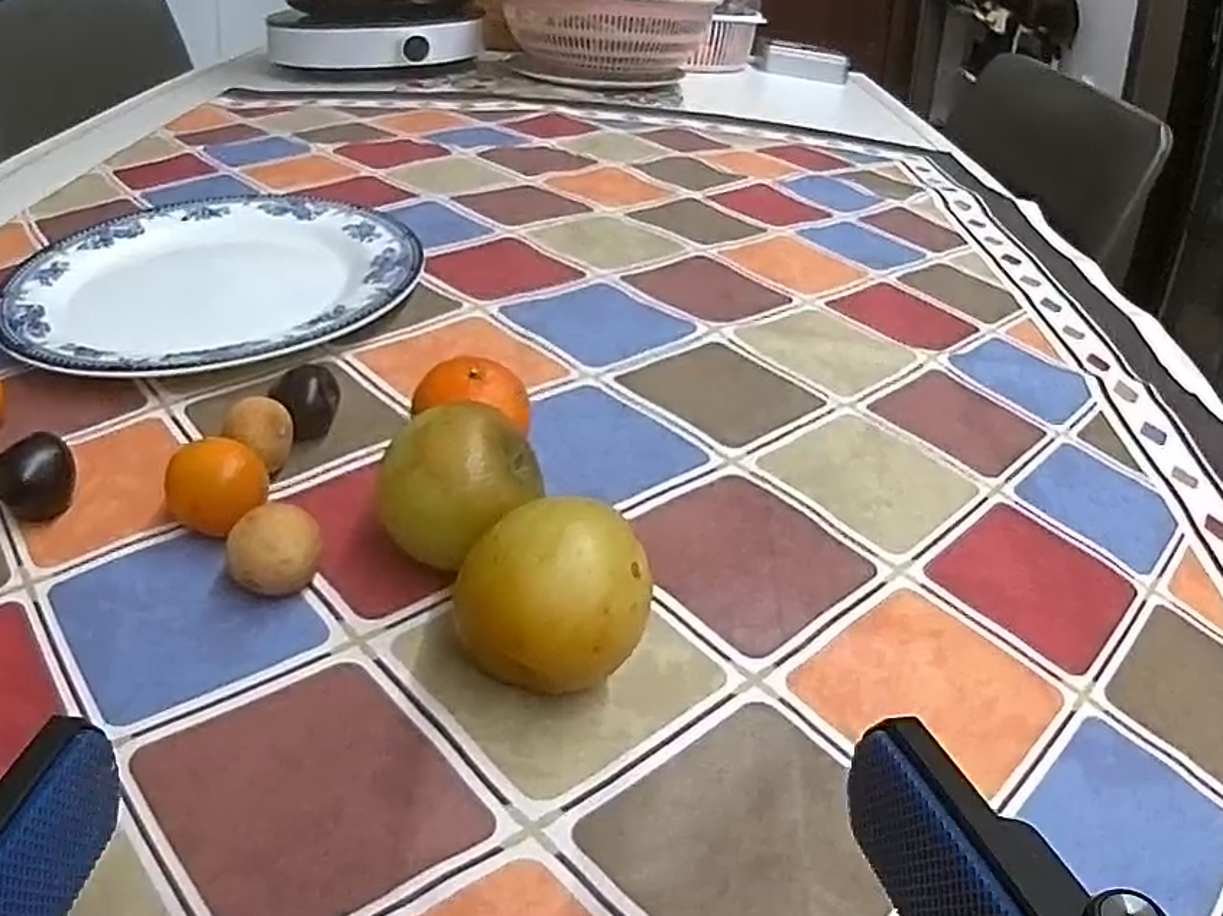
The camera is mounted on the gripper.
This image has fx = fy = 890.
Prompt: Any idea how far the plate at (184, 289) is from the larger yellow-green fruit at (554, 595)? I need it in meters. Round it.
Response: 0.30 meters.

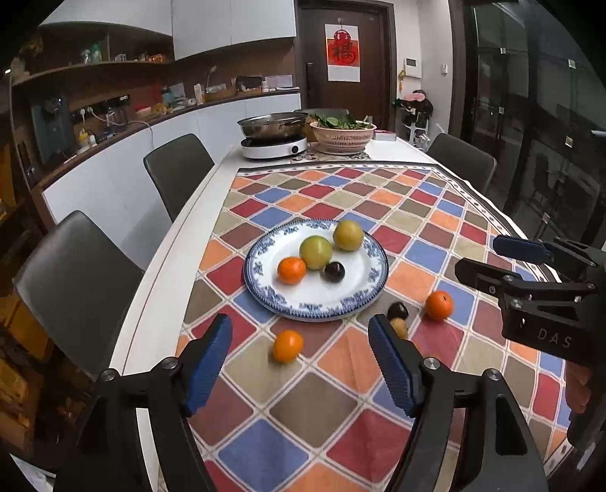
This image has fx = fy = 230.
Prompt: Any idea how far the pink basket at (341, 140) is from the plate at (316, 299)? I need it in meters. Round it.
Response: 0.62 meters.

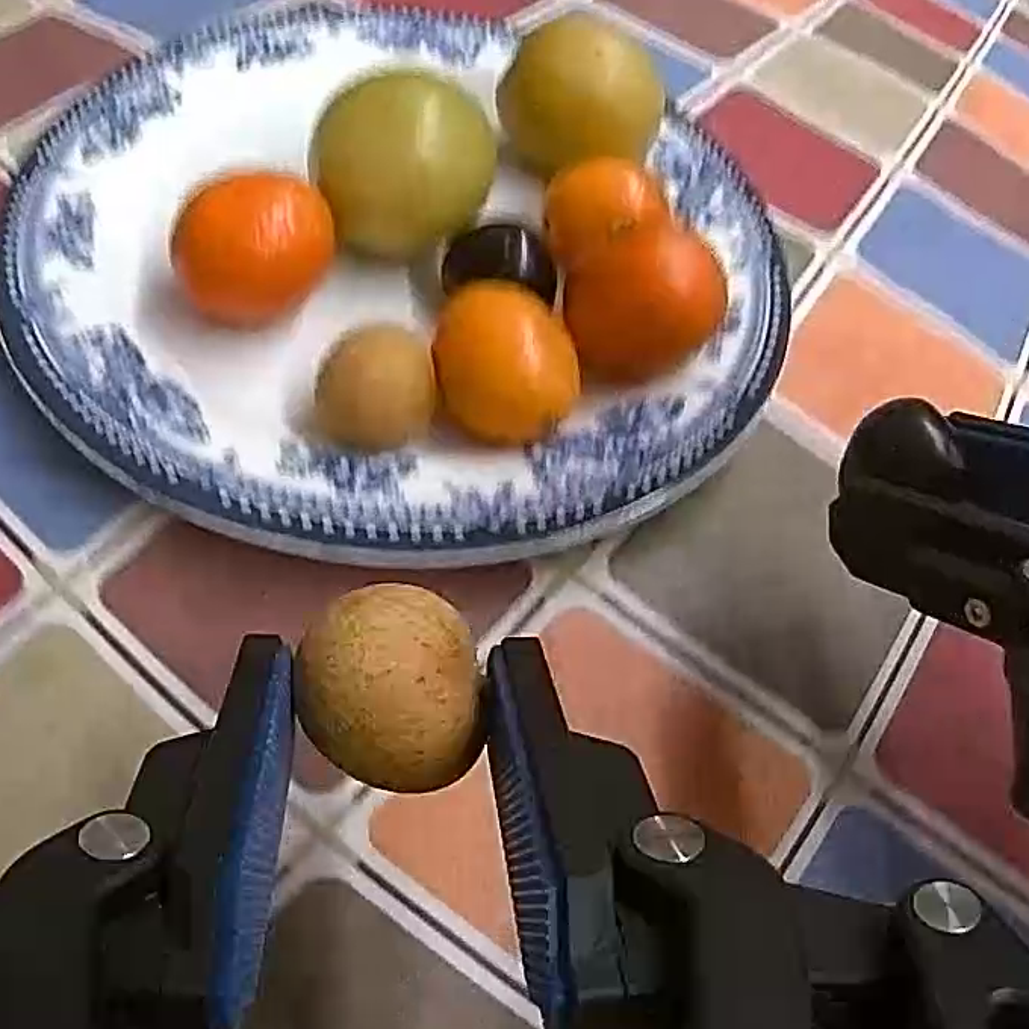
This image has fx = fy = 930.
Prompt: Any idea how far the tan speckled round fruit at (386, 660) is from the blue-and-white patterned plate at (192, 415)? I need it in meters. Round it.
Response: 0.11 meters.

